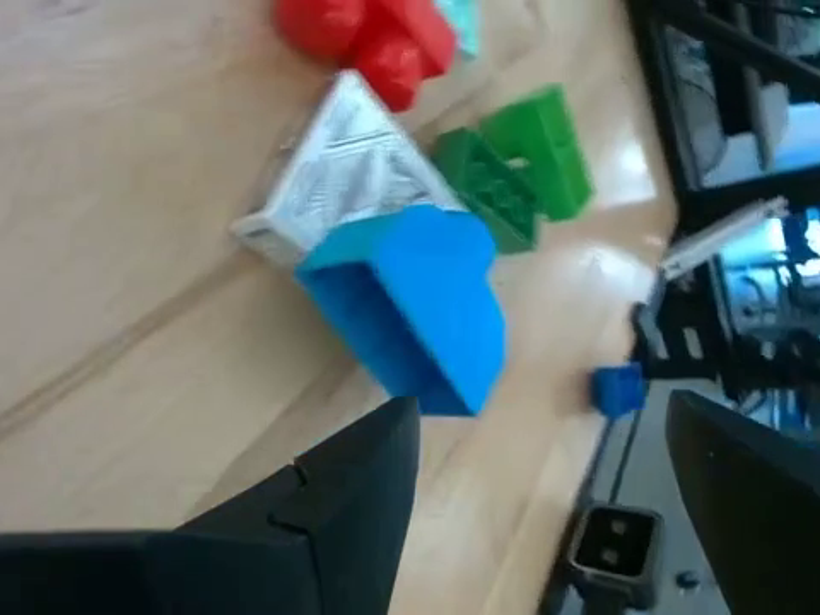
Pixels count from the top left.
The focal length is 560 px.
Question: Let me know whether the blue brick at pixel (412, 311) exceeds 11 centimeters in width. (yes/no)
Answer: No.

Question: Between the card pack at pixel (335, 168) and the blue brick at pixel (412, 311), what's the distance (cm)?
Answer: 6 centimeters.

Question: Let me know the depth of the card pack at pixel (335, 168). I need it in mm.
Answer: 174 millimeters.

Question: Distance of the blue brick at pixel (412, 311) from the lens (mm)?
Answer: 149 millimeters.

